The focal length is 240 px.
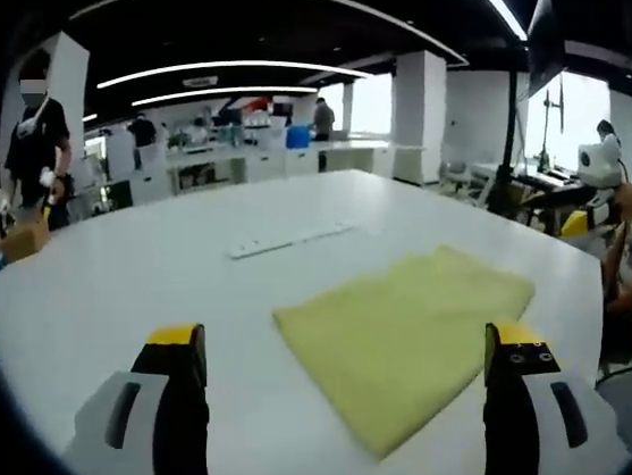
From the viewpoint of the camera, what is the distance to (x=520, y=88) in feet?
7.734

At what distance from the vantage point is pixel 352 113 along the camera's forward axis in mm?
5389

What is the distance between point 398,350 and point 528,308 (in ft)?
0.762

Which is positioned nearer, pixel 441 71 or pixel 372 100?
pixel 441 71

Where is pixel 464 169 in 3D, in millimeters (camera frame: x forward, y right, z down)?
(2839, 2084, -947)

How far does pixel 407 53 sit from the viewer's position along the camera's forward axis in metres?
3.188

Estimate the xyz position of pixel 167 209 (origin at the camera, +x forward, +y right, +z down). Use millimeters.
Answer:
(760, -550, -93)

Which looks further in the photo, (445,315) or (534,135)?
(534,135)

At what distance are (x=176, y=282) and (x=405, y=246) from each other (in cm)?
45.2

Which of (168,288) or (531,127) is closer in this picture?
(168,288)

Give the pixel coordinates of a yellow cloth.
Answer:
[407, 317]

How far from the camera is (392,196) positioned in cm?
80.9

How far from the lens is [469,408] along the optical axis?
15.3 centimetres

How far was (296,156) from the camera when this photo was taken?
7.868 ft

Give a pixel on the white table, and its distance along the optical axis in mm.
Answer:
(142, 288), 353 mm

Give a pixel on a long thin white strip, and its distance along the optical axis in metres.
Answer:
[289, 239], 0.522 metres

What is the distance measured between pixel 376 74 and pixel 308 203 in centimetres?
532.7

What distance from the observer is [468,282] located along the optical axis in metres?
0.331

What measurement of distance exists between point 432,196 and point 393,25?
3648mm

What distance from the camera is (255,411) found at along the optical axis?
182mm
